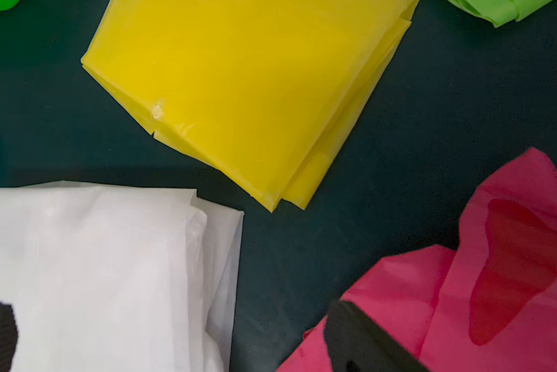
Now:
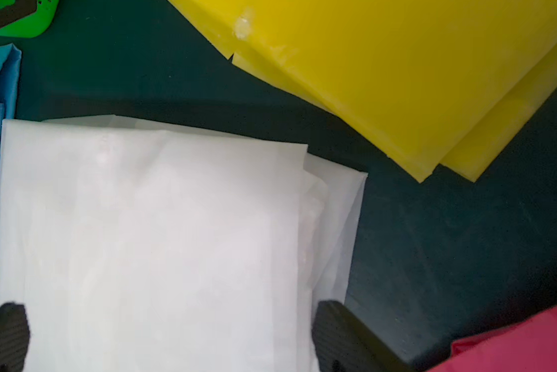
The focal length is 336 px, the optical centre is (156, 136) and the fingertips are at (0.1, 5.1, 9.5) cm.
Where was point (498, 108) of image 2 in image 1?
[310, 157]
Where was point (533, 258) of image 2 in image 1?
[346, 261]
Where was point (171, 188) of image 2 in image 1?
[101, 229]
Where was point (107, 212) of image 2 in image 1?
[49, 256]
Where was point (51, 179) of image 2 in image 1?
[6, 234]
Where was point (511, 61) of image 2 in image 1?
[311, 128]
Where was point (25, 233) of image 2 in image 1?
out of view
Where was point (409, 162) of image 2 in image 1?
[262, 197]
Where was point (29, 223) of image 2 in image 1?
out of view
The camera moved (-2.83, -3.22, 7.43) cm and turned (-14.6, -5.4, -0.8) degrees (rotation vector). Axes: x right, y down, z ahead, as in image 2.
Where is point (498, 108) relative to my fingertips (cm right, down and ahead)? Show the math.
Match in image 1: (310, 157)
Lens distortion: small
With the camera's turn undone = (310, 157) rotated by (14.6, 5.4, 0.8) degrees = (354, 72)
Parallax in x = 354 − 498 = -144 px
Pixels from centre = 354 − 156 = 198 px
Depth = (focal length × move right − pixels from centre × move ahead) ÷ parallax = (336 × (-2.83) − 198 × 7.43) ÷ (-144) = (-950.88 − 1471.14) ÷ (-144) = -2422.02 ÷ (-144) = 16.8 cm
Right of the camera = (x − centre x) × depth ÷ focal length = (498 − 156) × 16.8 ÷ 336 = 17.1 cm
Down from the camera = (y − centre y) × depth ÷ focal length = (108 − 136) × 16.8 ÷ 336 = -1.4 cm
Offset = (right, down, depth) − fingertips = (17.1, -1.4, 16.8) − (0.1, 5.1, 9.5) = (17.0, -6.5, 7.3) cm
Between the fingers? no
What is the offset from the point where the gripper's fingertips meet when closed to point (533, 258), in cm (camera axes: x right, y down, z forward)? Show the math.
Match in image 1: (346, 261)
Lens distortion: small
With the camera's turn undone = (346, 261) rotated by (14.6, 5.4, 0.8) degrees = (376, 177)
Parallax in x = 376 − 533 = -157 px
Pixels from centre = 376 − 156 = 220 px
Depth = (focal length × move right − pixels from centre × move ahead) ÷ parallax = (336 × (-2.83) − 220 × 7.43) ÷ (-157) = (-950.88 − 1634.6) ÷ (-157) = -2585.48 ÷ (-157) = 16.5 cm
Right of the camera ≈ 18.5 cm
Down from the camera ≈ 5.6 cm
Offset = (right, down, depth) − fingertips = (18.5, 5.6, 16.5) − (0.1, 5.1, 9.5) = (18.4, 0.5, 7.0) cm
Between the fingers? no
